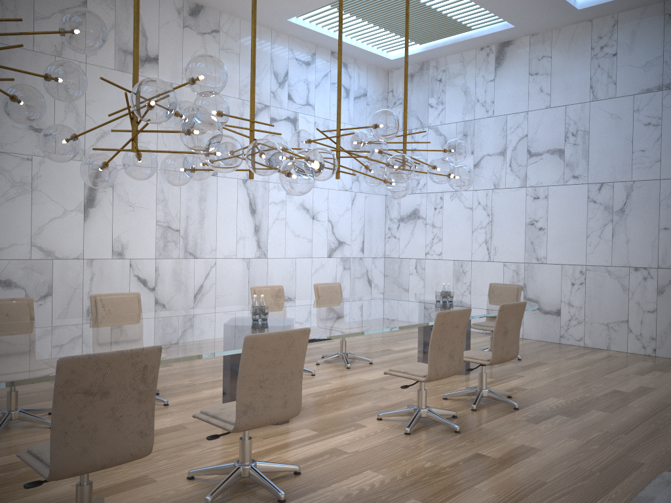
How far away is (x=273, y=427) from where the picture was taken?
15.6 feet

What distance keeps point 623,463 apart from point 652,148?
567cm

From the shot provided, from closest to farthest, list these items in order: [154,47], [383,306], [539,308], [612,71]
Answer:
1. [383,306]
2. [154,47]
3. [612,71]
4. [539,308]

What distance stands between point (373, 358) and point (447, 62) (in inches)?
234

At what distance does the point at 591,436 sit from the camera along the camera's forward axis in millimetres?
4665

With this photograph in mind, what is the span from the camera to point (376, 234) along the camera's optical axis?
1151cm

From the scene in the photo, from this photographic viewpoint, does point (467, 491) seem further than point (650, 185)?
No

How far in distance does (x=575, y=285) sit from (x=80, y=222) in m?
7.20

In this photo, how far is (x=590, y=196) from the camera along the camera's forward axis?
29.0 feet

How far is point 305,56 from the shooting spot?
10053 mm

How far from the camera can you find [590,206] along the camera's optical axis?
8.85 meters

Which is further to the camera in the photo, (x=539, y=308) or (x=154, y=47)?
(x=539, y=308)

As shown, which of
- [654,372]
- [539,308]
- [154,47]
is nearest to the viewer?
[654,372]

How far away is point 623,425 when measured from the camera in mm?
4973

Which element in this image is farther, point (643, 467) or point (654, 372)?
point (654, 372)

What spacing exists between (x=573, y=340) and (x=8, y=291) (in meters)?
7.90

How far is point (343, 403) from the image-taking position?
18.1ft

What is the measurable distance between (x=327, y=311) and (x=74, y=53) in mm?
4695

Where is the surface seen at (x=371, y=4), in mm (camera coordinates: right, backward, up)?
(543, -8683, 3696)

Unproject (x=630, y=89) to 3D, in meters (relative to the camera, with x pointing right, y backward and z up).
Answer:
(4.30, -8.46, 2.36)

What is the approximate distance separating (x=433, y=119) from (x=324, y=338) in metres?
7.64

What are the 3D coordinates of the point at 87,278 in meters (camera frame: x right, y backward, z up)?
(-3.19, -7.48, -0.35)

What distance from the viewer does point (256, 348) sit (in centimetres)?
328
